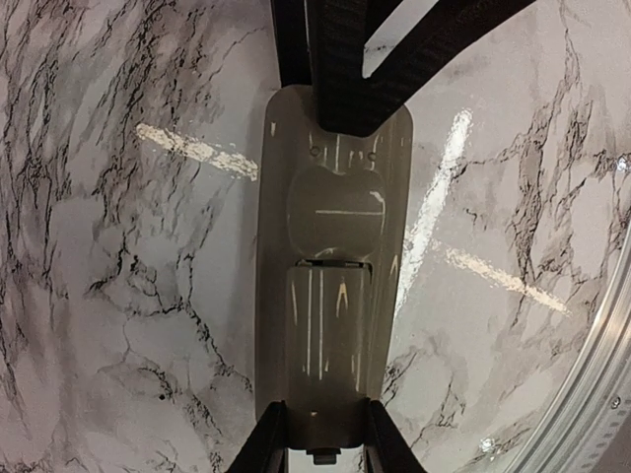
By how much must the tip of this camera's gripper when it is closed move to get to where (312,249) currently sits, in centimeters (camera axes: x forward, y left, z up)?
(0.3, 0.4, 5.1)

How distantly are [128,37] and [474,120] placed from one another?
0.15 metres

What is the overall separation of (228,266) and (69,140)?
0.288 ft

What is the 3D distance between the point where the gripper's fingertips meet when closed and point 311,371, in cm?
1.8

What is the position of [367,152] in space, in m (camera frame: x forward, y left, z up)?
(0.095, -0.013, 0.027)

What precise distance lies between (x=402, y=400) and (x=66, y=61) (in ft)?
0.70

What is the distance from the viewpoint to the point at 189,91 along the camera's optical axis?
0.11 metres

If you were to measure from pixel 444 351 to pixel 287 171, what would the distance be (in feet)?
0.34

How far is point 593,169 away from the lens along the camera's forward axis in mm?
131

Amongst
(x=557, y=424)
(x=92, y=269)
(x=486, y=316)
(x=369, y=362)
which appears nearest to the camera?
(x=369, y=362)

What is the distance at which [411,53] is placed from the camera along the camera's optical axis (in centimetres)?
6.3

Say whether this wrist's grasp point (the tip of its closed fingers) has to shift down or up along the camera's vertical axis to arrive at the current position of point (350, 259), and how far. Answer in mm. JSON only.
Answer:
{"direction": "up", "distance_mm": 48}

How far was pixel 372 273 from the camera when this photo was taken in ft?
0.33

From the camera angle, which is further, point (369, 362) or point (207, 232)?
point (207, 232)

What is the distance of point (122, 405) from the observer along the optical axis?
127 millimetres

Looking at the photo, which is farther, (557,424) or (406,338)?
(557,424)

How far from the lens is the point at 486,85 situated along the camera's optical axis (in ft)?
0.39

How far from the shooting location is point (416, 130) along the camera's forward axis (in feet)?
0.39

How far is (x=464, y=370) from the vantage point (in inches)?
5.49

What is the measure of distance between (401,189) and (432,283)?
0.154 ft

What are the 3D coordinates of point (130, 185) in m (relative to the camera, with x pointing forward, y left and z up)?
(0.113, 0.073, 0.022)

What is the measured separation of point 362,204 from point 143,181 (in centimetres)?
8.2

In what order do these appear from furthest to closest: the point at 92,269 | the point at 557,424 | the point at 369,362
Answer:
1. the point at 557,424
2. the point at 92,269
3. the point at 369,362

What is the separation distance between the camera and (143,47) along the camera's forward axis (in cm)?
10.4

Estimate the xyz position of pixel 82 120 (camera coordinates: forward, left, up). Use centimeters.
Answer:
(10.6, 9.8, 5.0)

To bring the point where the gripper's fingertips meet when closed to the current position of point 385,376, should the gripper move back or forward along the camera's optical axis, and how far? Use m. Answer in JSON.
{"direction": "forward", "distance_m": 0.042}

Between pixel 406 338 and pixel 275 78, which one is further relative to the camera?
pixel 406 338
